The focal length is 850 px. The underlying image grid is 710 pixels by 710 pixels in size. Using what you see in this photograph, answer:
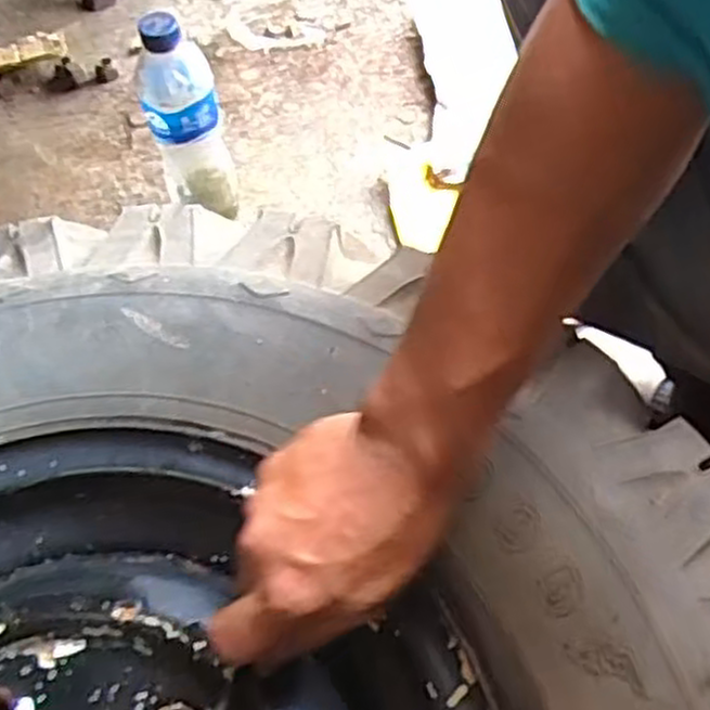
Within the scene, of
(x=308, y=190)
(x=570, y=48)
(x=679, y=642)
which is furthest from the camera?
(x=308, y=190)

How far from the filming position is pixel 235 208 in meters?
0.821

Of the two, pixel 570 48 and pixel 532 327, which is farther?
pixel 532 327

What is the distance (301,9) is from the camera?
102.4 cm

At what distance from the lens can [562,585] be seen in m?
0.419

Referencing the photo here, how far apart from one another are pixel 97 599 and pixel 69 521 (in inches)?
2.89

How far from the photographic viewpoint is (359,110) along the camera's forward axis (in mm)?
918

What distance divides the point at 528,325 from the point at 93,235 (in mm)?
359

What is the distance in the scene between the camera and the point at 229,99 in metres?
0.948

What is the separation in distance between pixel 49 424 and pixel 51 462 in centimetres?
2.2

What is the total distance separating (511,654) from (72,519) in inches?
10.54

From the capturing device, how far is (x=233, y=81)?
37.86 inches

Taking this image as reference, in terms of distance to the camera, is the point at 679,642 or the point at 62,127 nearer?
the point at 679,642

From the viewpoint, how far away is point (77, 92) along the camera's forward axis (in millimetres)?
955

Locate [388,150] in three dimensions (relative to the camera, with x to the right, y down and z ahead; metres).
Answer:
(0.035, -0.217, 0.880)

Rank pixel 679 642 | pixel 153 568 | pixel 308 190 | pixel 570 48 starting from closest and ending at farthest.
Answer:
pixel 570 48 → pixel 679 642 → pixel 153 568 → pixel 308 190

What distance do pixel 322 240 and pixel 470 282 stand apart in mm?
207

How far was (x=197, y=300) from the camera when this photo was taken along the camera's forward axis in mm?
522

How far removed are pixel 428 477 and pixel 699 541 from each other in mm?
148

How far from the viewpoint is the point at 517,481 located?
446 mm

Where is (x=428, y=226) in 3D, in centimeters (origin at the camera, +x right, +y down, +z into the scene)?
(7.1, -12.6, 81.6)

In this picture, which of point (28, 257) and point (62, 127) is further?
point (62, 127)

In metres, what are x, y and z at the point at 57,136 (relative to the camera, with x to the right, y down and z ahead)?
(-0.326, -0.242, 0.922)
